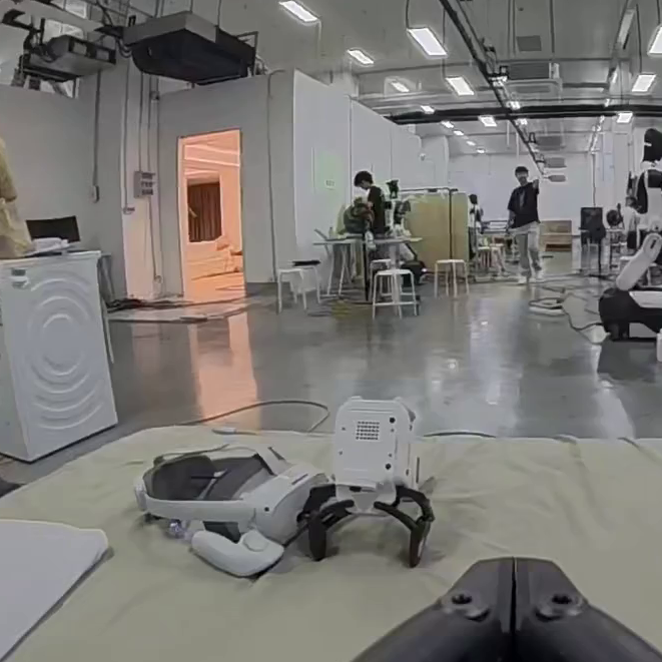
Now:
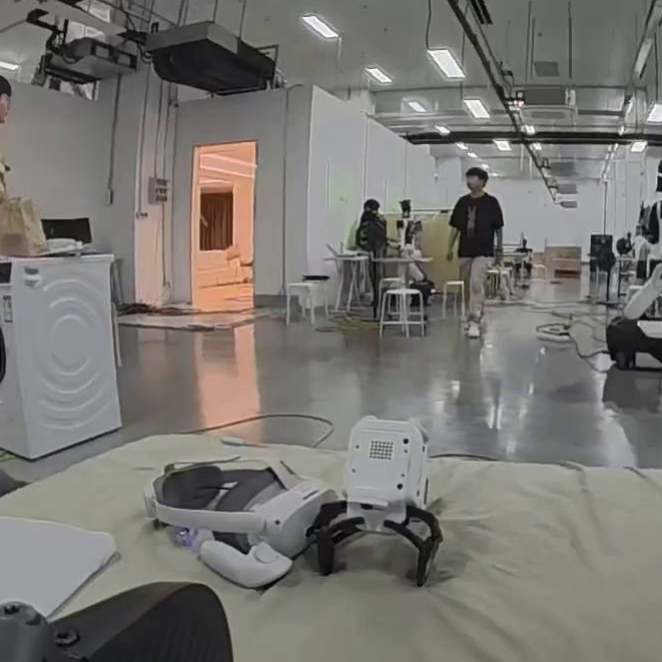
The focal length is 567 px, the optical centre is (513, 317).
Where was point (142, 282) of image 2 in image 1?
[133, 278]
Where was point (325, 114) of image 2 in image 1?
[308, 99]
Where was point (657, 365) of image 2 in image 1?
[651, 334]
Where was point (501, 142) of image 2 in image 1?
[486, 119]
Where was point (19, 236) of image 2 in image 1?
[4, 238]
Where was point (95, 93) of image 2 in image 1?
[75, 91]
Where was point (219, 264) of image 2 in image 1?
[209, 255]
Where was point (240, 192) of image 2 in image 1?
[227, 182]
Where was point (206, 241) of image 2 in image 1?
[195, 233]
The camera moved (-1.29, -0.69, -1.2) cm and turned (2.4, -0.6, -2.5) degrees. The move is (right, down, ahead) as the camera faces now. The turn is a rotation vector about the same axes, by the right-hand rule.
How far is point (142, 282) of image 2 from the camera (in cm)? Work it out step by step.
Match in image 1: (133, 278)
Lens distortion: too large to triangulate
Depth by eye ≈ 616.5 cm
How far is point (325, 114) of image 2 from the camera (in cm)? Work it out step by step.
Match in image 1: (308, 99)
Lens distortion: too large to triangulate
Depth by eye ≈ 670.1 cm
